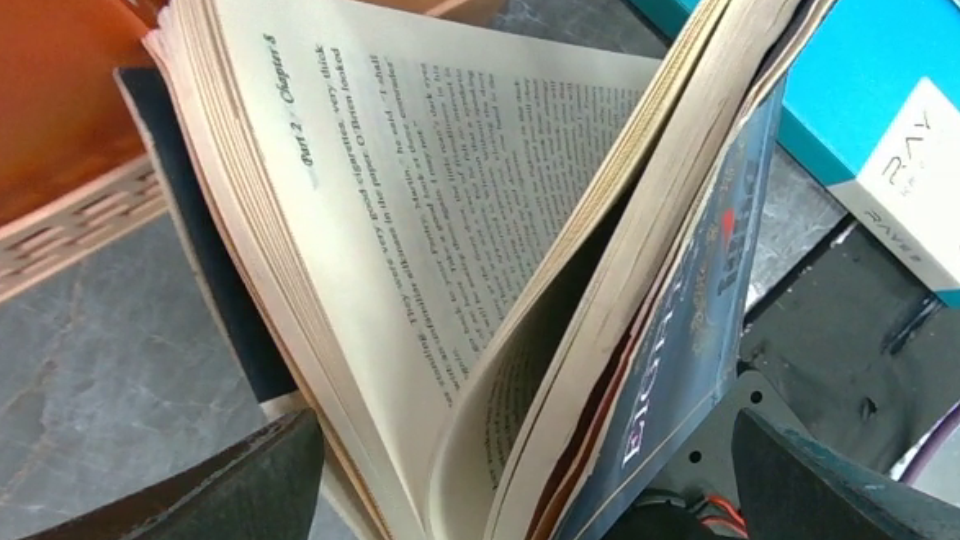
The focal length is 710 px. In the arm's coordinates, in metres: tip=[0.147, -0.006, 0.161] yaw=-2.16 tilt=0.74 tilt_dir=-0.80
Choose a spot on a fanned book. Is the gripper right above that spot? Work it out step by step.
Fanned book: at (488, 301)
Spot straight below the gripper: (527, 426)
Error right in the image ≈ -0.002 m
Error up in the image ≈ 0.021 m
Image right, in the arm's axes = (cos(yaw), sin(yaw)) = (cos(-2.16), sin(-2.16)) = (-0.556, -0.831)
Image up, in the arm's axes = (-sin(yaw), cos(yaw)) = (0.831, -0.556)
Move = error right × image right + error up × image up = -0.002 × (-0.556, -0.831) + 0.021 × (0.831, -0.556) = (0.019, -0.010) m
Goal = tip + move = (0.147, -0.006) + (0.019, -0.010) = (0.166, -0.016) m
Length of the move = √(0.019² + (-0.010)²) = 0.021 m
Lined up (within 0.02 m)? 0.021 ≥ 0.02, so no
